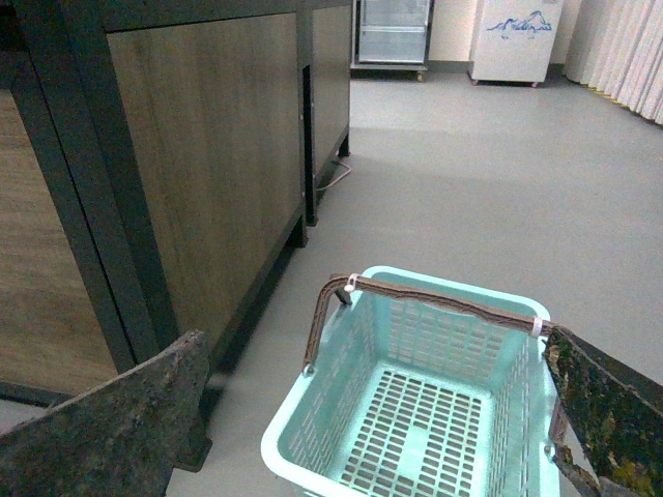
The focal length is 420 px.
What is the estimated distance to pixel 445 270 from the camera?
3.359 feet

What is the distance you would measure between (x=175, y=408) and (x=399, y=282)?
59.7cm

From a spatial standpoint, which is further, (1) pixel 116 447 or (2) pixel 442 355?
(2) pixel 442 355

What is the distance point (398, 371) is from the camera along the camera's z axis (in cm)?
72.9

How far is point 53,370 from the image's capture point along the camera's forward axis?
20.83 inches

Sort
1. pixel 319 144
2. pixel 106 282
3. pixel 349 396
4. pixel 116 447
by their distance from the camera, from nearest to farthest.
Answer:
1. pixel 116 447
2. pixel 106 282
3. pixel 349 396
4. pixel 319 144

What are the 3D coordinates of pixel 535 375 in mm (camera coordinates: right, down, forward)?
(258, 153, 520)

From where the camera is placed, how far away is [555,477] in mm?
375

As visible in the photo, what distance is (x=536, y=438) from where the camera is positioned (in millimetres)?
429

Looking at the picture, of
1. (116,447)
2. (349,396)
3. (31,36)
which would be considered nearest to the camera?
(116,447)

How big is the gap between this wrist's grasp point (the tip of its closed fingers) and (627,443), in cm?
5.4

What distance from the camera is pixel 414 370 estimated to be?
2.383 feet

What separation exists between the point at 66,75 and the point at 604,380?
363 mm

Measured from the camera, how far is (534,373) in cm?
52.8

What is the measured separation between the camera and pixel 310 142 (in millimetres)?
1022

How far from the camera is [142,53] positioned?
364mm

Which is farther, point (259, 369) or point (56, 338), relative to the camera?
point (259, 369)

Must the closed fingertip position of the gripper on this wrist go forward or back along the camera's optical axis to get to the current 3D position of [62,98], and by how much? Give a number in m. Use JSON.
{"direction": "forward", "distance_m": 0.207}

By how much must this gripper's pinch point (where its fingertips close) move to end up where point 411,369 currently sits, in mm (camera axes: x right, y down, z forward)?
(132, 184, 626)

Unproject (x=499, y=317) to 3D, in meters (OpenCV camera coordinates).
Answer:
(0.168, 0.063, 0.410)

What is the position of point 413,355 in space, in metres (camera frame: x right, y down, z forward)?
(0.144, 0.176, 0.717)

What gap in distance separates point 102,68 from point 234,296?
1.302 ft

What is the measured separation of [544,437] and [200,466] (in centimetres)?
44.3

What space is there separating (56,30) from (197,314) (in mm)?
332

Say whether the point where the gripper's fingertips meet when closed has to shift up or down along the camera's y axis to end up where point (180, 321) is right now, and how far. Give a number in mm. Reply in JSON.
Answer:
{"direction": "down", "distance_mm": 60}

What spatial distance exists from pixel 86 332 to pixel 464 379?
0.573 m

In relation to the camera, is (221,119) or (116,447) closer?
(116,447)
